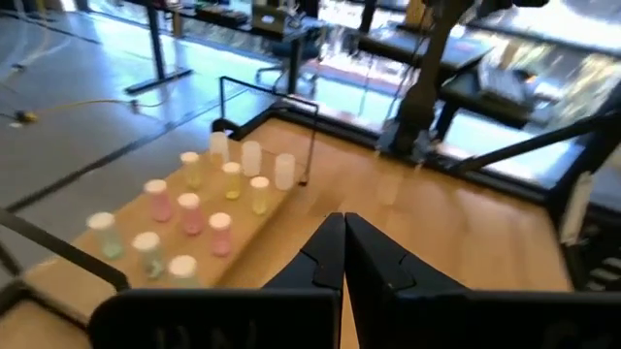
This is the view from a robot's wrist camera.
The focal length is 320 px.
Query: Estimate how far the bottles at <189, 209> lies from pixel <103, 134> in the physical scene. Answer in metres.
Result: 2.21 meters
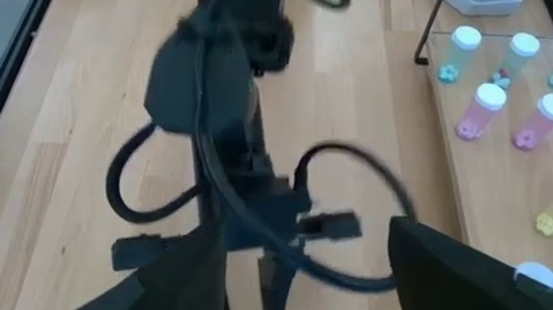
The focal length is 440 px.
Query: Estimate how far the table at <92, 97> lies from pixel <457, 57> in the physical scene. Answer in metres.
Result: 0.43 meters
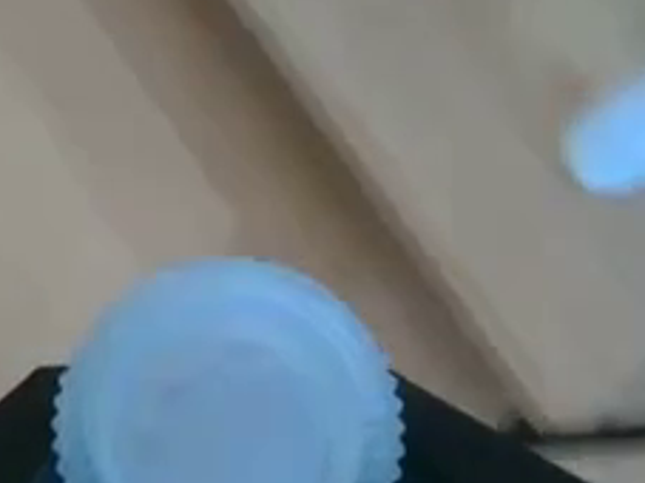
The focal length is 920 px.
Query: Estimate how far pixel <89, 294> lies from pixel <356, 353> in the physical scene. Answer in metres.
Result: 0.29 meters
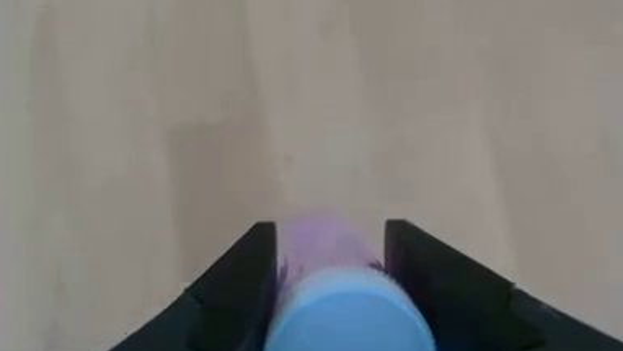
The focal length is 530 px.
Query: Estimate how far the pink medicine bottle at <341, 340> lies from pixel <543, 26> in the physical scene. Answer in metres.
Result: 0.21 meters
